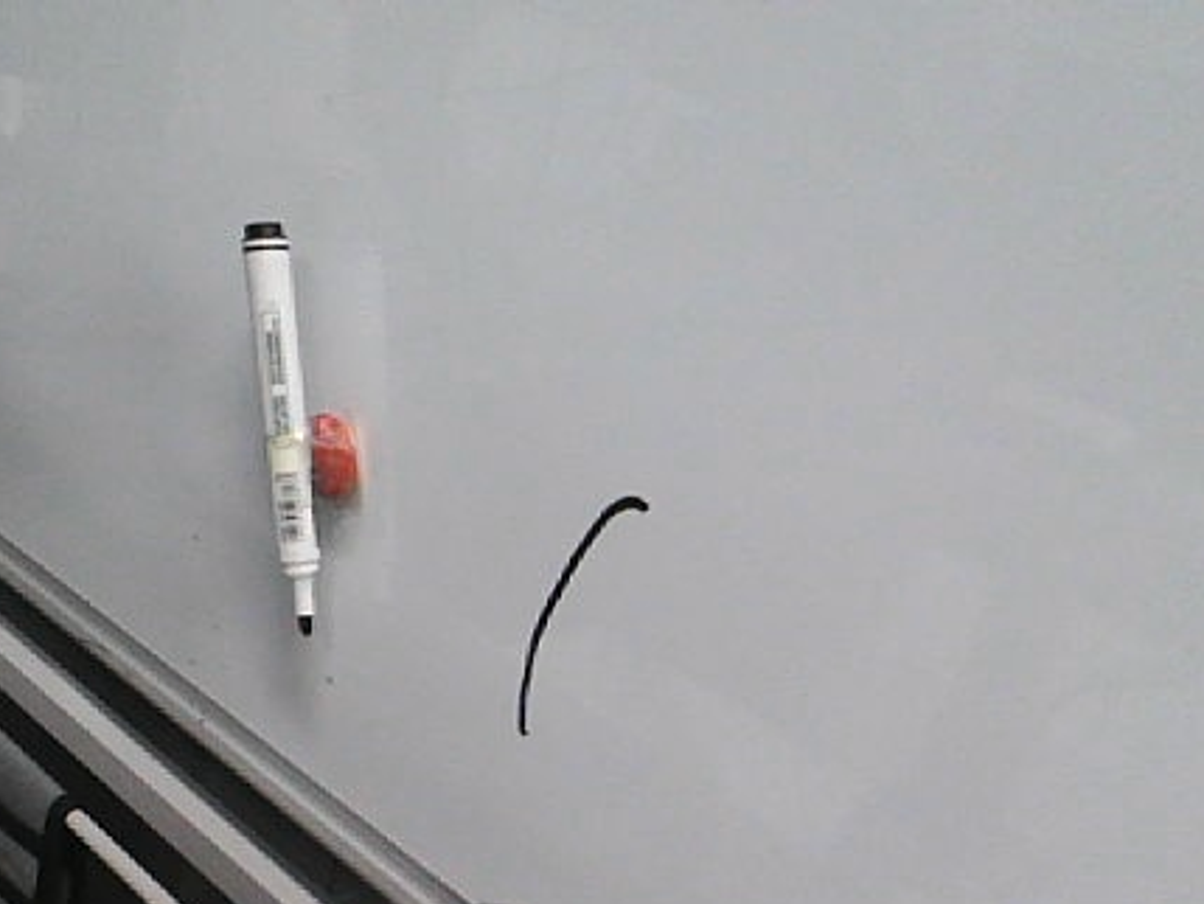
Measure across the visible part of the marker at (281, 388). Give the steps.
Physical span ≈ 13.4 cm
Endpoints: (262, 222), (310, 632)
Apparent span = √((310 − 262)² + (632 − 222)²) = 413 px
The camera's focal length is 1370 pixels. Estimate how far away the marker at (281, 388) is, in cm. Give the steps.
Depth = focal length × physical span ÷ apparent span = 1370 × 13.4 ÷ 413 = 44.5 cm
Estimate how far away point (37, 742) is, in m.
0.663
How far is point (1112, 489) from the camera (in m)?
0.296
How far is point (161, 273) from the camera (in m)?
0.519
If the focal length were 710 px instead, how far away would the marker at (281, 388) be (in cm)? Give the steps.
Depth = focal length × physical span ÷ apparent span = 710 × 13.4 ÷ 413 = 23.0 cm
